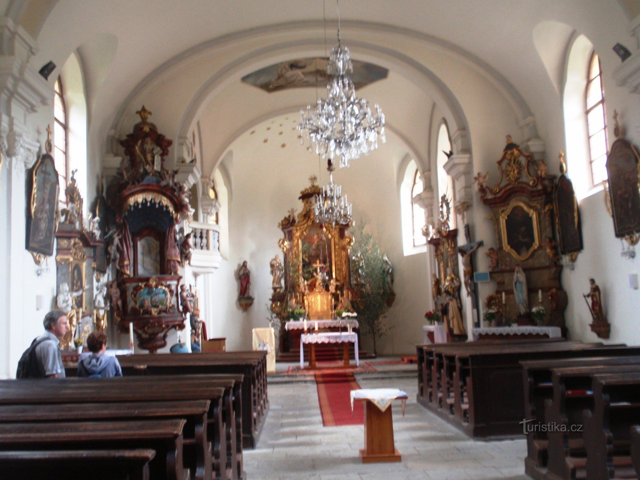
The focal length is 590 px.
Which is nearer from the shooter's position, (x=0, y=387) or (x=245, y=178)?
(x=0, y=387)

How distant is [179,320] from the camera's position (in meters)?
10.6

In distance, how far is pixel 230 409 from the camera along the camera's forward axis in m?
4.34

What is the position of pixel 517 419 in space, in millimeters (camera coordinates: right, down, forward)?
(2002, 1819, 5958)

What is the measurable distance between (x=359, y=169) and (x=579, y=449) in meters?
15.5

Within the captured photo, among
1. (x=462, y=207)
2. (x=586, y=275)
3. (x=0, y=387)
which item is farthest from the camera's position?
(x=462, y=207)

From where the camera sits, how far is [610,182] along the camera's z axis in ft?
28.9

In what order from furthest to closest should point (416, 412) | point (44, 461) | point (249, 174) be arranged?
point (249, 174) > point (416, 412) > point (44, 461)

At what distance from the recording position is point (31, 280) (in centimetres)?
736

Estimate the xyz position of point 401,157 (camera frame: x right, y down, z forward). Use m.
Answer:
(2.52, -2.57, 18.21)

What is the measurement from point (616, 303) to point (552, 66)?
4.51 m

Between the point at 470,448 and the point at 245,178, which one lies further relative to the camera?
the point at 245,178

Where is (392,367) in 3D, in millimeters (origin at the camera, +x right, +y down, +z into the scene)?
(1549, 2724, 12610)

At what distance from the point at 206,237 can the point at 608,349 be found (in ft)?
36.2

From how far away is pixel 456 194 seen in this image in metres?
12.7

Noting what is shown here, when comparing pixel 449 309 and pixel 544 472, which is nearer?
pixel 544 472

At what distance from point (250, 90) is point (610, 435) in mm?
12582

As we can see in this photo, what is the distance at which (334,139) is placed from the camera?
29.1ft

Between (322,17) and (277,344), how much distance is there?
9.87m

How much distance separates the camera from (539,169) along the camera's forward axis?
11.2 meters

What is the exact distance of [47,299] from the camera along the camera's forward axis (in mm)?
7786

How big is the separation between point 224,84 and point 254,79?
81.5 inches

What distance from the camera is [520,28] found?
10.3m
